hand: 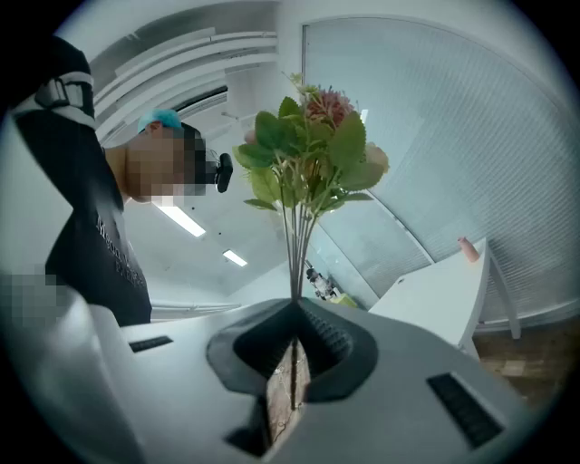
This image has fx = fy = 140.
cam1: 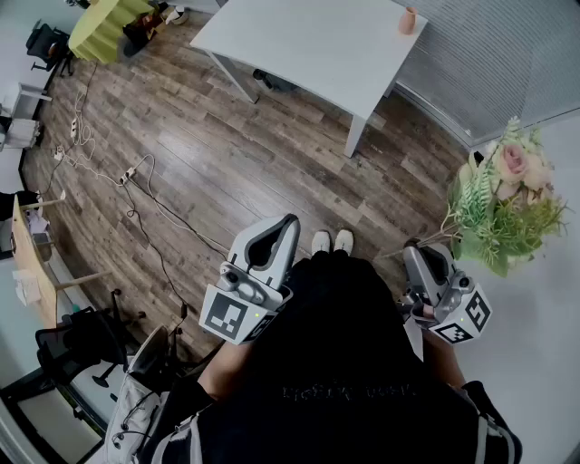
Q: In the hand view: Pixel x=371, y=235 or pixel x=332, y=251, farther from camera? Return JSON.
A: {"estimate": "pixel x=332, y=251"}
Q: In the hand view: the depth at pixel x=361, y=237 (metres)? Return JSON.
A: {"estimate_m": 1.30}
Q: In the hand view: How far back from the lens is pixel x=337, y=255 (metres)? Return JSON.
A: {"estimate_m": 2.01}
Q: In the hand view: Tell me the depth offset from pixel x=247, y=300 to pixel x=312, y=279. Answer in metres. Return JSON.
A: {"estimate_m": -1.20}
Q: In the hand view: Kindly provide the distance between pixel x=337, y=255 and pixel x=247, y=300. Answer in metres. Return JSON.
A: {"estimate_m": 3.54}
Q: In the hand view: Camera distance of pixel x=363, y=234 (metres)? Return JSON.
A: {"estimate_m": 1.24}
